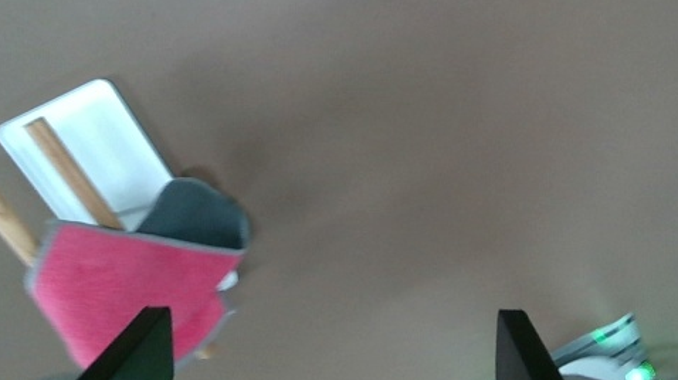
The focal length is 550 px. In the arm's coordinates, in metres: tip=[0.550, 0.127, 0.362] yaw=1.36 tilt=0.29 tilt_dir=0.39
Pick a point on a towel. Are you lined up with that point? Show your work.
Towel: at (128, 292)
Going straight down, the gripper lands at: (295, 55)
Offset right in the image ≈ -0.137 m
Offset up in the image ≈ -0.144 m
Image right, in the arm's axes = (cos(yaw), sin(yaw)) = (cos(1.36), sin(1.36)) = (0.209, 0.978)
Image up, in the arm's axes = (-sin(yaw), cos(yaw)) = (-0.978, 0.209)
Move = offset right × image right + offset up × image up = -0.137 × (0.209, 0.978) + (-0.144) × (-0.978, 0.209) = (0.112, -0.164) m
New position = tip + move = (0.550, 0.127) + (0.112, -0.164) = (0.662, -0.037) m
Distance to move = √(0.112² + (-0.164)²) = 0.199 m
Lined up (within 0.02 m)? 0.199 ≥ 0.02, so no
